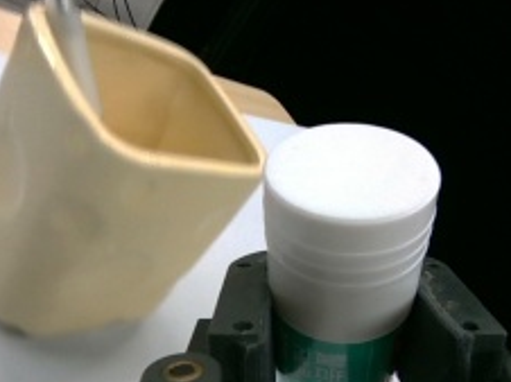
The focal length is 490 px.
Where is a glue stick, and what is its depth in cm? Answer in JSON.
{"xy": [351, 175], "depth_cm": 7.7}
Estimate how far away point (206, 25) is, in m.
1.500
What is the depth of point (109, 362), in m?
0.230
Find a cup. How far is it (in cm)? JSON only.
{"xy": [105, 195], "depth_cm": 15.8}
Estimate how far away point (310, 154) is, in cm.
8.1
